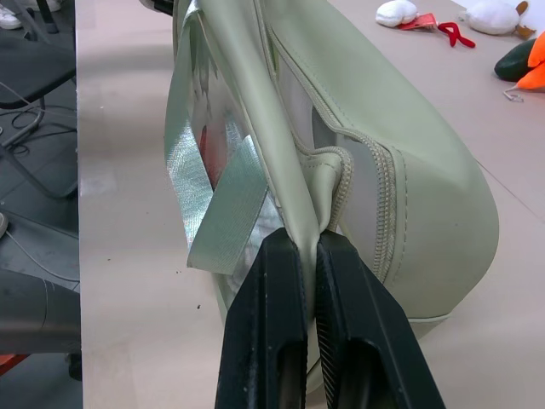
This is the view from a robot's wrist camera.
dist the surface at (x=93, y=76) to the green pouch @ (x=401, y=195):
16.1 in
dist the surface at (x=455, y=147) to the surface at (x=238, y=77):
3.0 in
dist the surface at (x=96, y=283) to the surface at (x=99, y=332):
1.4 in
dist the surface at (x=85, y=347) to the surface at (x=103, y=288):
1.5 in
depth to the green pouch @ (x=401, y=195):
3.8 in
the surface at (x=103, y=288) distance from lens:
8.8 in
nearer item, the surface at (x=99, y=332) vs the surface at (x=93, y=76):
the surface at (x=99, y=332)
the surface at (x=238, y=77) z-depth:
4.1 in
